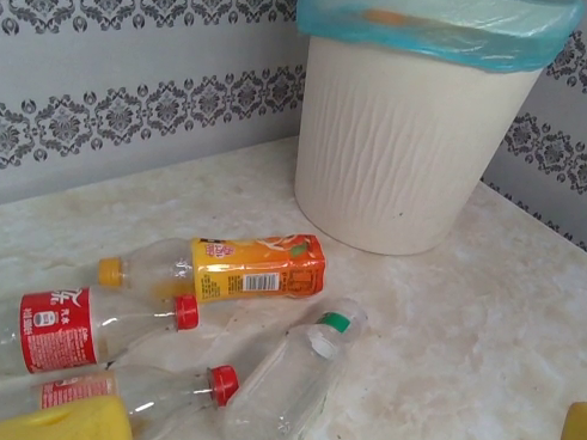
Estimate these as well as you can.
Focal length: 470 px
1. The red label at (57, 328) doesn't move. Which way, right or left, does the green cap at (335, 322) need to travel in the image to reach it?
Left
2. For moving the bin at (409, 151) to the red label at (57, 328), state the direction in the image: up or down.
Down
3. Is the red label at (57, 328) on the right-hand or left-hand side of the orange label at (255, 268) in this picture?
Left
4. In the picture, does the bin at (409, 151) sit to the left or to the right of the jaws of the gripper?
Right
